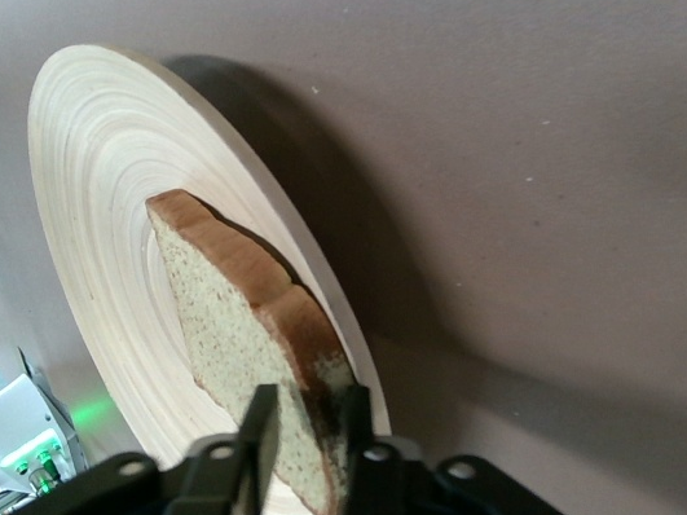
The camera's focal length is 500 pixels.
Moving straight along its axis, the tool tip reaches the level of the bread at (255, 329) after 0.5 centimeters.
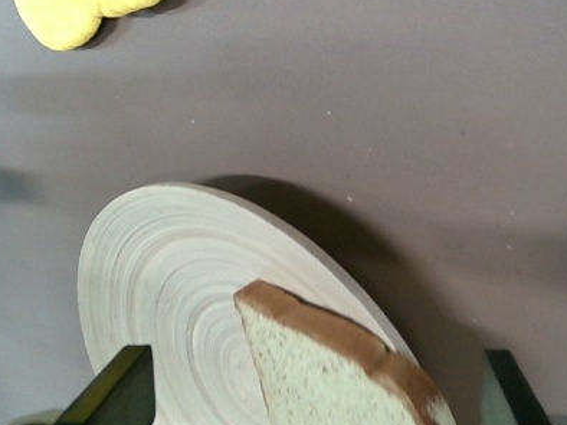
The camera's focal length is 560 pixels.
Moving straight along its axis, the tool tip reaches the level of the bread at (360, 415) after 10.2 centimeters.
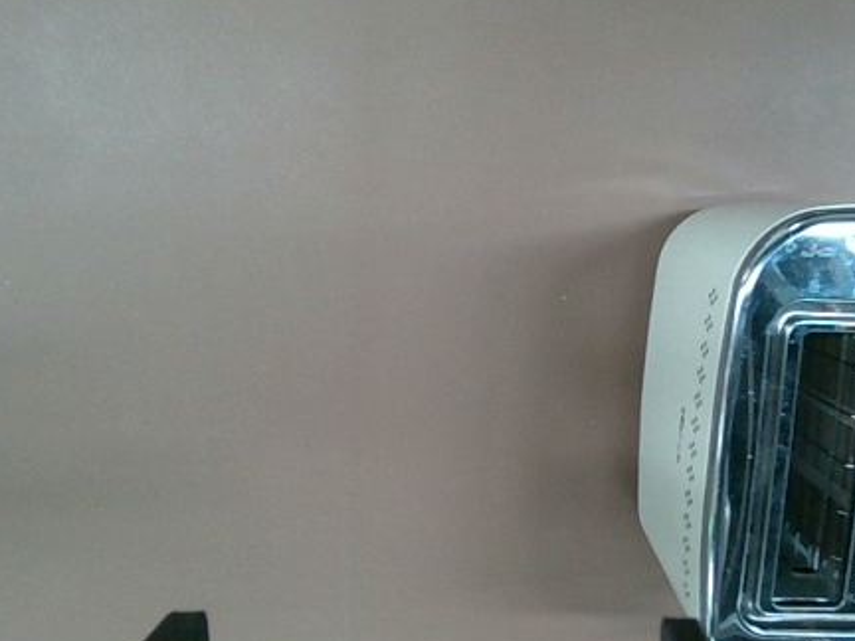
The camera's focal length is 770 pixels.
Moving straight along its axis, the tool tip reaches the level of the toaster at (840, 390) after 21.6 centimeters.
